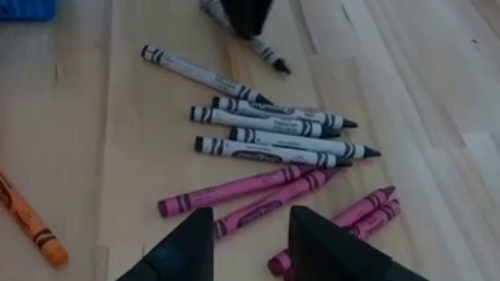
Query: distance from fingertips to the grey-white crayon at (211, 145)? Round it. Tell me briefly.
Result: Roughly 5in.
Query: Please estimate how far the magenta crayon at (232, 189) lies ahead of the gripper tips along its pointing axis. Round it. Tell me briefly.
Result: 4in in the pointing direction.
